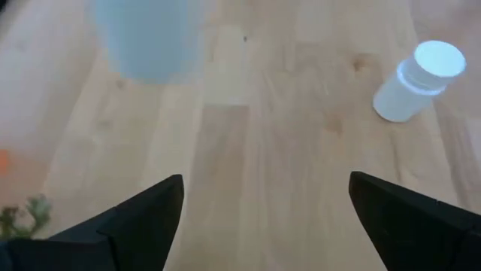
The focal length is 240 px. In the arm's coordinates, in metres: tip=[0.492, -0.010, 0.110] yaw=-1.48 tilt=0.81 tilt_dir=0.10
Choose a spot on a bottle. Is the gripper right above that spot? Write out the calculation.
Bottle: at (425, 74)
Where the gripper would land: (256, 218)
Gap right in the image ≈ 0.128 m
Gap up in the image ≈ 0.093 m
Image right, in the arm's axes = (cos(yaw), sin(yaw)) = (cos(-1.48), sin(-1.48)) = (0.091, -0.996)
Image up, in the arm's axes = (-sin(yaw), cos(yaw)) = (0.996, 0.091)
Move = gap right · image right + gap up · image up = 0.128 · (0.091, -0.996) + 0.093 · (0.996, 0.091) = (0.104, -0.119) m
Goal = tip + move = (0.492, -0.010) + (0.104, -0.119) = (0.596, -0.129) m
Distance to move = √(0.104² + (-0.119)²) = 0.158 m
Lined up (within 0.02 m)? 0.158 ≥ 0.02, so no
